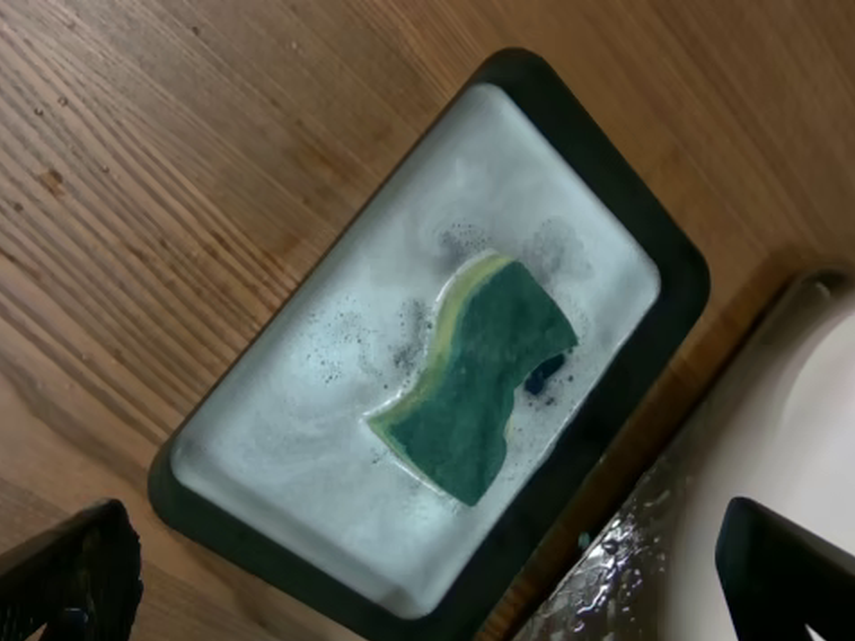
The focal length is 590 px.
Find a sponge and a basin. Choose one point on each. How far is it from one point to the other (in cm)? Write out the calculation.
Sponge: at (482, 376), depth ≈ 29.7 cm
Basin: at (214, 523), depth ≈ 28.6 cm
Gap in the image plane ≈ 15.1 cm
Depth gap = 29.7 − 28.6 = 1.1 cm
Total distance = √(gap in the image plane² + depth gap²) = √(15.1² + 1.1²) = 15.1 cm
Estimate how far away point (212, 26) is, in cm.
26.3
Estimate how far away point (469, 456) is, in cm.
30.2
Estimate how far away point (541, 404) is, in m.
0.34
